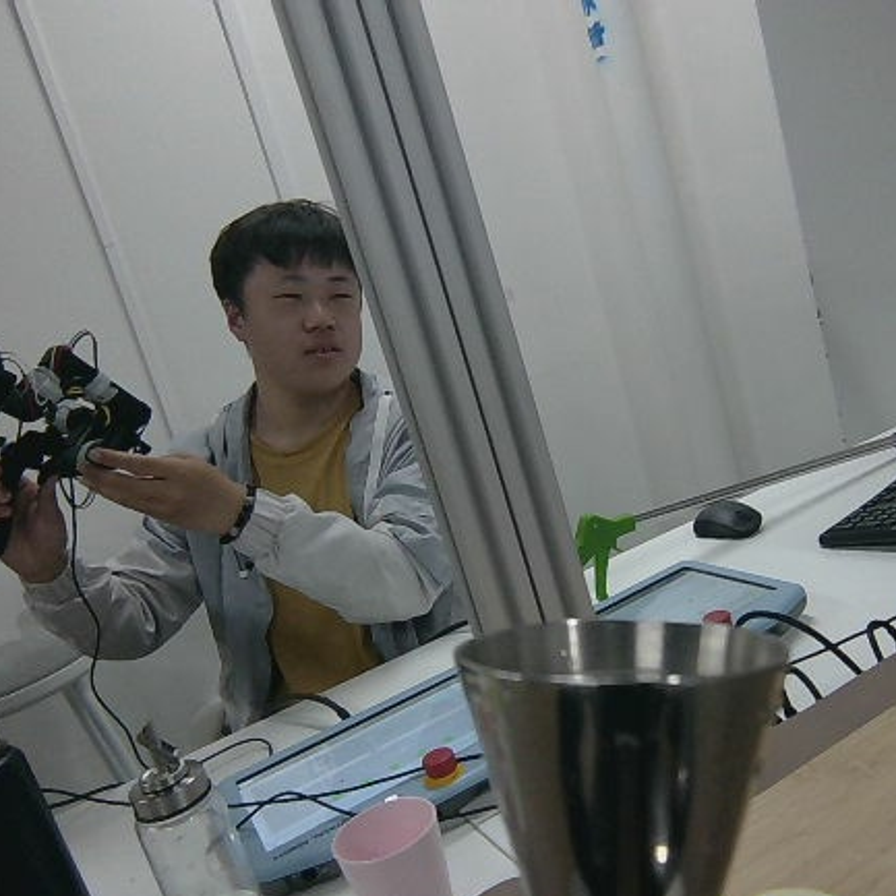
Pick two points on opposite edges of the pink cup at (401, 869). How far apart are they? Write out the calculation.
True size ≈ 6.4 cm
Edge pixels: (357, 894), (442, 846)
Size in the image = √((442 - 357)² + (894 - 846)²) = 98 px
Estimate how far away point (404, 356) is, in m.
0.462
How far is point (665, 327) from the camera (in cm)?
257.3
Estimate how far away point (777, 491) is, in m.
1.482
